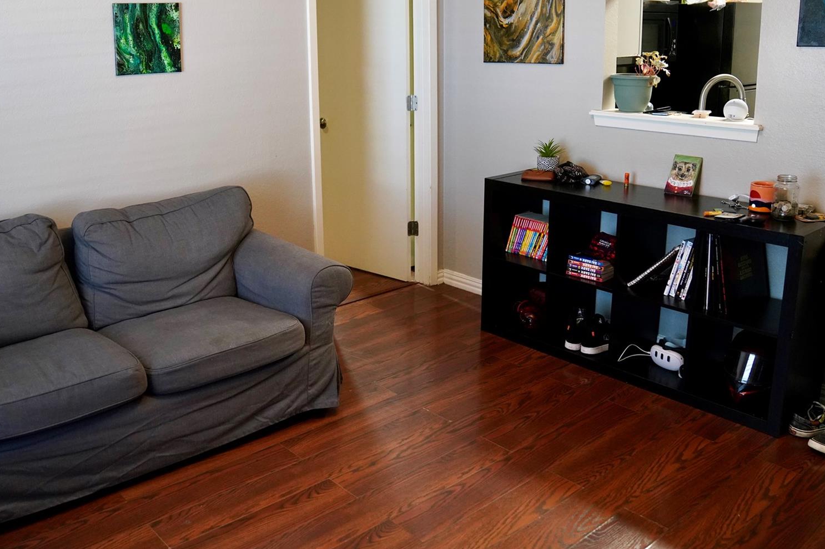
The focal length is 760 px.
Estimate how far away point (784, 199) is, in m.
2.838
